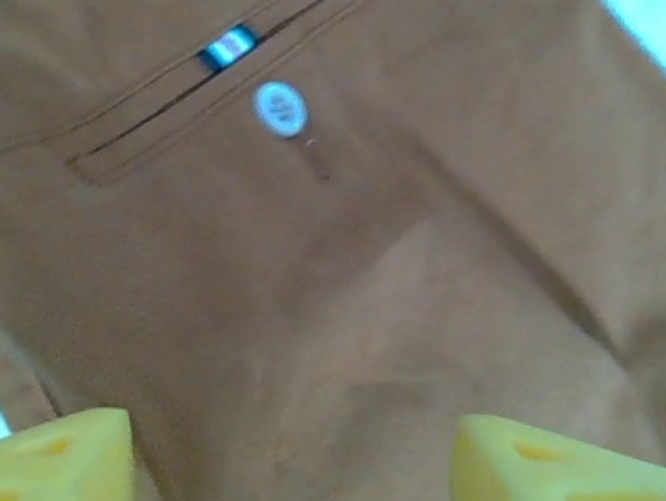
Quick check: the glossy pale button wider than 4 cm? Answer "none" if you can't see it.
no
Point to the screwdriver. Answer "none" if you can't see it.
none
